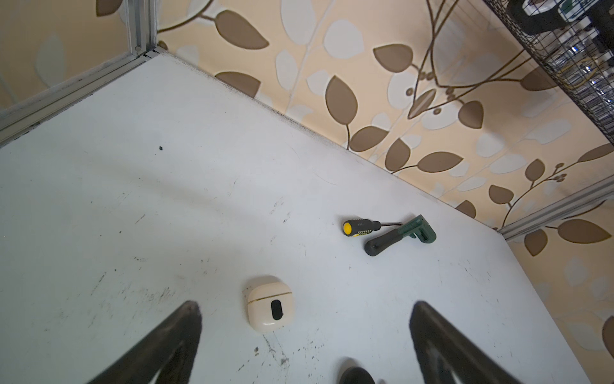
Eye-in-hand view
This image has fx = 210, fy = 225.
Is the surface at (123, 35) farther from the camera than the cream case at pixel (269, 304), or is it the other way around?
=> surface at (123, 35)
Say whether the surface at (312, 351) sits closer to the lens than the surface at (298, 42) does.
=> Yes
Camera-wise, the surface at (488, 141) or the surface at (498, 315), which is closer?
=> surface at (498, 315)
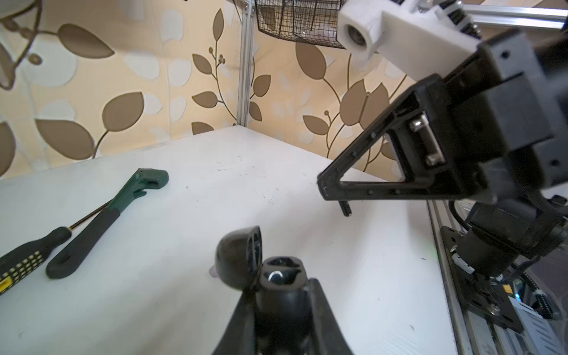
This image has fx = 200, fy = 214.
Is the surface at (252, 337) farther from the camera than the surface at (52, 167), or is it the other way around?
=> surface at (52, 167)
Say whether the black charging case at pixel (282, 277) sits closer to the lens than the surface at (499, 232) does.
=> Yes
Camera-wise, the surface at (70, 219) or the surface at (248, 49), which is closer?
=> surface at (70, 219)
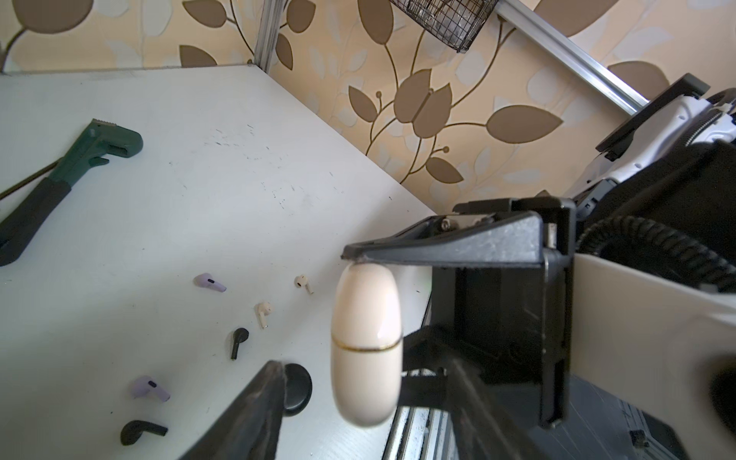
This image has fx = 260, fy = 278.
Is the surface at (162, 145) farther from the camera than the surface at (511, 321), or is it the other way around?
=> surface at (162, 145)
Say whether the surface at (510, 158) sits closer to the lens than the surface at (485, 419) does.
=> No
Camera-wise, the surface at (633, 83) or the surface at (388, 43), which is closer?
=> surface at (633, 83)
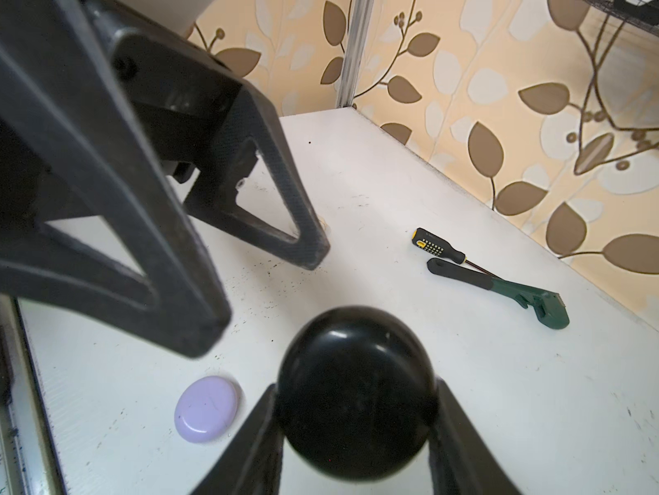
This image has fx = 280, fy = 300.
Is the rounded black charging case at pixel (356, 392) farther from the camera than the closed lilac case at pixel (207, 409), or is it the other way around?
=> closed lilac case
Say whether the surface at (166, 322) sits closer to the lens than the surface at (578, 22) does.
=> Yes
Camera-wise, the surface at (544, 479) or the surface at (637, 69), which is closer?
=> surface at (544, 479)
